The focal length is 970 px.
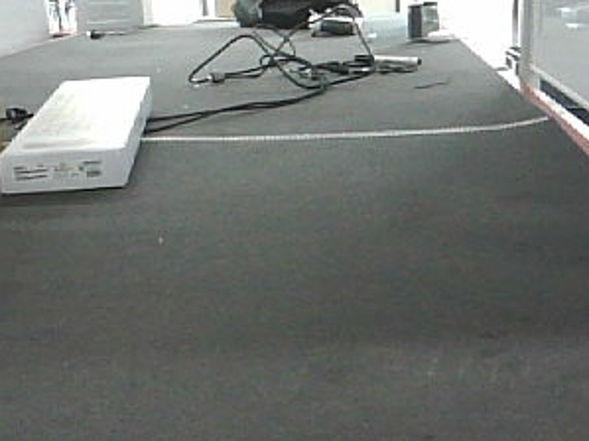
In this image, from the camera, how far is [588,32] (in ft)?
4.57

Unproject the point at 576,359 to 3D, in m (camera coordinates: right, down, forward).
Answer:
(0.179, 0.089, 0.614)

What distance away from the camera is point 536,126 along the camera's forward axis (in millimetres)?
1335

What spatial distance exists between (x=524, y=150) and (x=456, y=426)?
720 millimetres

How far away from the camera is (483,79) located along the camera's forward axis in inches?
70.41

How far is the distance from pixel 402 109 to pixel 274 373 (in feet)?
3.23

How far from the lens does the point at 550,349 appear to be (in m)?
0.63

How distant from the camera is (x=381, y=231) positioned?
0.91 metres

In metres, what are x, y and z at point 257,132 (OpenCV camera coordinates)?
(-0.054, -0.126, 1.413)

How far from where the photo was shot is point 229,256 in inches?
33.86

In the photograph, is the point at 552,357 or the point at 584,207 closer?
the point at 552,357

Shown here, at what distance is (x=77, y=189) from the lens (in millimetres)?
1125

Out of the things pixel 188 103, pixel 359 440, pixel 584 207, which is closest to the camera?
pixel 359 440

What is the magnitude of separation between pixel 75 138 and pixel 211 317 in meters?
0.53

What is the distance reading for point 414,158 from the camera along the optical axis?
1.20 meters

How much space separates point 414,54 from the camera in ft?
7.52

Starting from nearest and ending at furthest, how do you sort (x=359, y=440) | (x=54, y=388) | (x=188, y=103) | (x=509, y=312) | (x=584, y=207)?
(x=359, y=440) < (x=54, y=388) < (x=509, y=312) < (x=584, y=207) < (x=188, y=103)

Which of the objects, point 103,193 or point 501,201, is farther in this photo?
point 103,193

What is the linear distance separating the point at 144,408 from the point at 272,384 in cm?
8.0

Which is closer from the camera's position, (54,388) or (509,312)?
(54,388)

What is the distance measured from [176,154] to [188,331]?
0.64 meters

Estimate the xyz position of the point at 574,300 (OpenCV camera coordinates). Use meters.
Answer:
(0.206, 0.059, 0.711)

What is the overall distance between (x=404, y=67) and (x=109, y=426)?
1.55 meters
